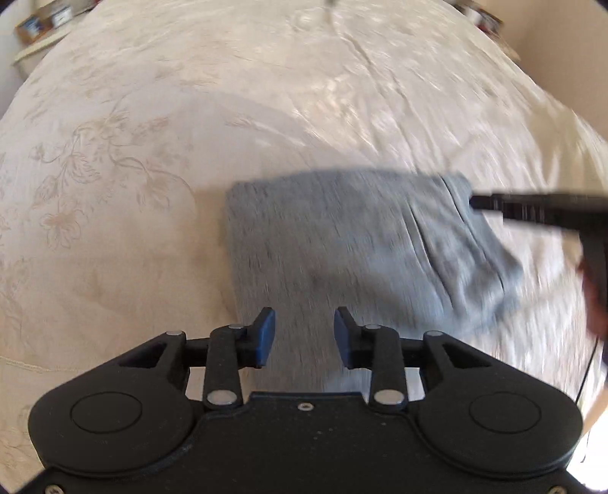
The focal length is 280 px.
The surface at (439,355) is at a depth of 0.078 m.
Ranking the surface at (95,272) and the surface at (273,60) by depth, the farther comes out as the surface at (273,60).
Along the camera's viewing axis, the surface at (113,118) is 0.329 m out.
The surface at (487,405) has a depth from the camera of 0.049 m.
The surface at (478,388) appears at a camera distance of 0.056 m.
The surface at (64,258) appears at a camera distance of 0.228 m.
